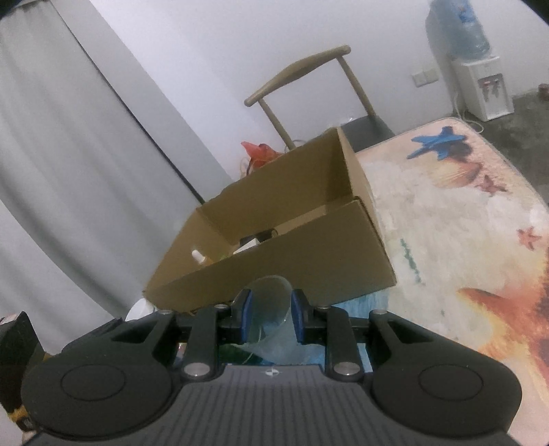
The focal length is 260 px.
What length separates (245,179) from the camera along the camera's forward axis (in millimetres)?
424

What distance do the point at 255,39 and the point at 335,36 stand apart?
19.15 inches

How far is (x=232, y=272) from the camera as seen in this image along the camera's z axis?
254 mm

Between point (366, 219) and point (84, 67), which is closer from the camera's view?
point (366, 219)

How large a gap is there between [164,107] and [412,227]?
1.308 meters

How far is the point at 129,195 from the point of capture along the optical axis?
45.89 inches

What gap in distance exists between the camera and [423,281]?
22.0 cm

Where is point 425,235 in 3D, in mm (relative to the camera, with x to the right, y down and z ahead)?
(172, 1, 256)

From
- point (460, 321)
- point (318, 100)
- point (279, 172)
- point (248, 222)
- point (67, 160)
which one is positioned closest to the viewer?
point (460, 321)

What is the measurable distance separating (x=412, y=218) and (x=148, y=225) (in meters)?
1.262

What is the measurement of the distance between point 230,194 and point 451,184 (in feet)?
1.164

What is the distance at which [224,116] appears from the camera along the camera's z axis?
1417 mm

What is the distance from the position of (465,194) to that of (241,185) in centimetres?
34.5

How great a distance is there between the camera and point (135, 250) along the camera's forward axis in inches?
45.13

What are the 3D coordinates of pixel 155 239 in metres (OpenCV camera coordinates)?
(-0.630, 0.025, 1.258)

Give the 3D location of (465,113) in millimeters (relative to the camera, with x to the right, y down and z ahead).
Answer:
(1170, -746, 1110)

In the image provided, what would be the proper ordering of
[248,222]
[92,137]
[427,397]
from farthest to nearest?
[92,137] → [248,222] → [427,397]

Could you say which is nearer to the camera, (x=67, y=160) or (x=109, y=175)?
(x=67, y=160)

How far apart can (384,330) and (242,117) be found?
171.8 centimetres

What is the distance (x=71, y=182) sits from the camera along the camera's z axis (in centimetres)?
90.2

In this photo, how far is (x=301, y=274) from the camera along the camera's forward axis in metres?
0.243

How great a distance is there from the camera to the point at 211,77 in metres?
1.397

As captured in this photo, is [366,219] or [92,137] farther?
[92,137]
